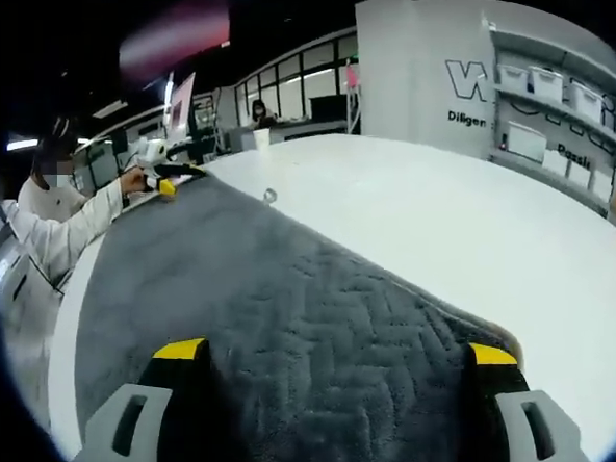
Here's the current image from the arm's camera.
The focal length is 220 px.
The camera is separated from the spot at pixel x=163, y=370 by 6.8 centimeters.
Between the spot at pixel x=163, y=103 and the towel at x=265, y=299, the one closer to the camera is the towel at x=265, y=299.
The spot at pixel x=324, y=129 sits 250.1 centimeters from the camera.
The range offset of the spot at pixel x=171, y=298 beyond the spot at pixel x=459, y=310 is 4.7 centimeters.
